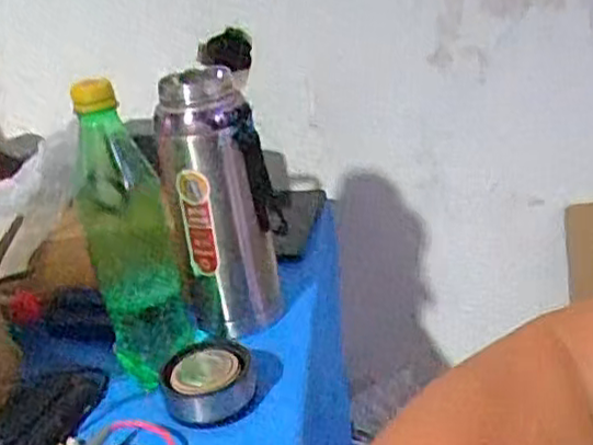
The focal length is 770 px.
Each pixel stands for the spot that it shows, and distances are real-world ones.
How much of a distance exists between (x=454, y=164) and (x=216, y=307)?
0.430 meters

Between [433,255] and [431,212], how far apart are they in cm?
7.9

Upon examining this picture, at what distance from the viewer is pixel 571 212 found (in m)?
0.886

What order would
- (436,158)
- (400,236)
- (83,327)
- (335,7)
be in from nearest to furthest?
(335,7) → (83,327) → (436,158) → (400,236)

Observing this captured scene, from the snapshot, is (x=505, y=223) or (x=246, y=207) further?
(x=505, y=223)

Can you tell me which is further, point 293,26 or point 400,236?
point 400,236

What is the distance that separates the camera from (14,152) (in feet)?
2.679

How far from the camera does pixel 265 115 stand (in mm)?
970

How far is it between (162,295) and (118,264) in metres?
0.044

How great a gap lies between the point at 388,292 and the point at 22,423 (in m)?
0.655

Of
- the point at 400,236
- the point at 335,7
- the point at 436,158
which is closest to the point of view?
the point at 335,7

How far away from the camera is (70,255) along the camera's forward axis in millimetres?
694

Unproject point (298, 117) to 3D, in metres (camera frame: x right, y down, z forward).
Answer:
(0.003, -0.127, 0.928)

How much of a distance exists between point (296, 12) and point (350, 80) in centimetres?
10.7

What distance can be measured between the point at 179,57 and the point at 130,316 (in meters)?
0.429

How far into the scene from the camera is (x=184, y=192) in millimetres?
607

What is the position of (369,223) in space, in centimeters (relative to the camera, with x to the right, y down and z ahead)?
(9.8, 0.1, 102.1)

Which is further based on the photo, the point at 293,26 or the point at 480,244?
the point at 480,244

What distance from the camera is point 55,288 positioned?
0.699 m

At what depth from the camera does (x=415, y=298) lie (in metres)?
1.128

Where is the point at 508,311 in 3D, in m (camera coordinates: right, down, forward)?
(0.327, 0.138, 1.172)

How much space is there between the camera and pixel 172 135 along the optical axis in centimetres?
59.9

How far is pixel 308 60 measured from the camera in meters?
0.778
